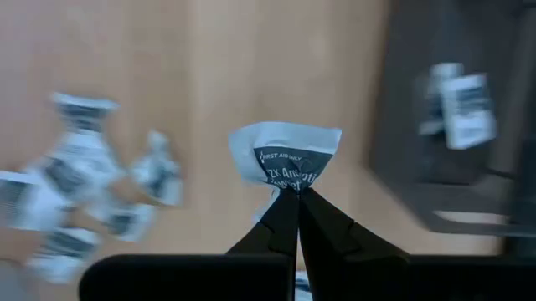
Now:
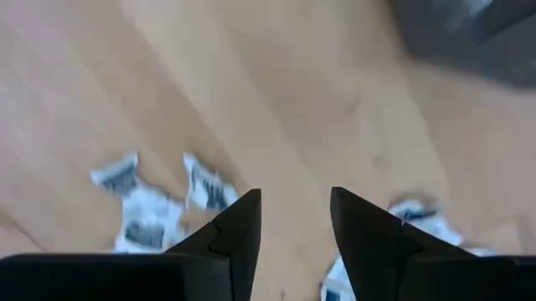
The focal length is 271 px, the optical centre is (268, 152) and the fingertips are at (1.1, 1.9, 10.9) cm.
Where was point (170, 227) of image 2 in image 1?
[96, 186]
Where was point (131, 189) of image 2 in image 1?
[84, 129]
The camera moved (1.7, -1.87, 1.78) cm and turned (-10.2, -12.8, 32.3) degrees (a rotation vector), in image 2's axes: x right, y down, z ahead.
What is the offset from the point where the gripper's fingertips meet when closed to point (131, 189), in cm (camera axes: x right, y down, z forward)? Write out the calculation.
In image 1: (84, 129)
Lens distortion: small
Corrected for the turn = (84, 129) rotated by (10.2, 12.8, -32.3) degrees = (161, 163)
Disparity in x = 161 − 131 = 30 px
Pixels from centre = 161 − 268 = -107 px
Depth = (focal length × move right − pixels from centre × move ahead) ÷ disparity = (271 × 1.7 − (-107) × 1.78) ÷ 30 = (460.7 − (-190.46)) ÷ 30 = 651.16 ÷ 30 = 21.7 cm
Right of the camera = (x − centre x) × depth ÷ focal length = (131 − 268) × 21.7 ÷ 271 = -11.0 cm
Down from the camera = (y − centre y) × depth ÷ focal length = (189 − 152) × 21.7 ÷ 271 = 3.0 cm
From the fingertips = (right, down, depth) − fingertips = (-11.0, 3.0, 21.7) − (1.1, 1.9, 10.9) = (-12.1, 1.1, 10.8) cm
Between the fingers? no
